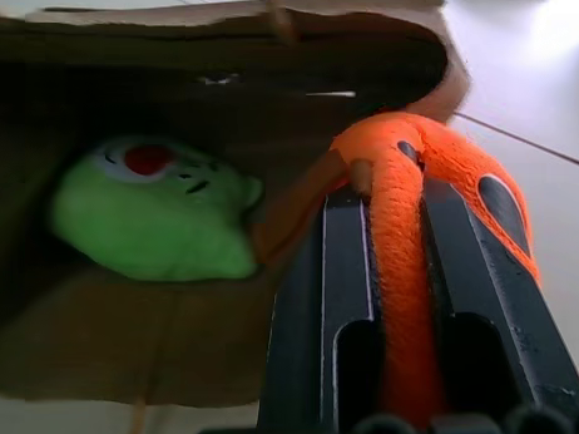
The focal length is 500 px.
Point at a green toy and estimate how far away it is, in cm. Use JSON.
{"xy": [151, 208], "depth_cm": 20.8}
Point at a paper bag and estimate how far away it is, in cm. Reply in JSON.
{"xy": [21, 338], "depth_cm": 19.0}
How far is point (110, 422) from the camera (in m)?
0.183
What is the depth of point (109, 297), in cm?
20.9
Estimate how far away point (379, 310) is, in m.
0.064
